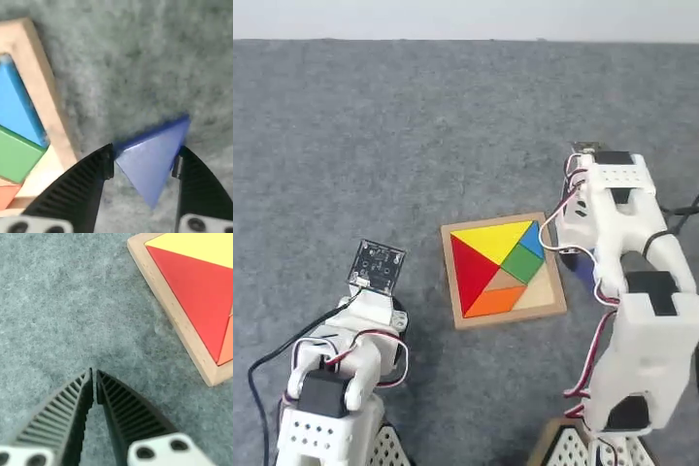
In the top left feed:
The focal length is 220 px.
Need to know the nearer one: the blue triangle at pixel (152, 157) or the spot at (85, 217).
spot at (85, 217)
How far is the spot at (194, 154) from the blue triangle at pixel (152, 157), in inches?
0.8
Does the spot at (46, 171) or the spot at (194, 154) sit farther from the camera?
spot at (46, 171)
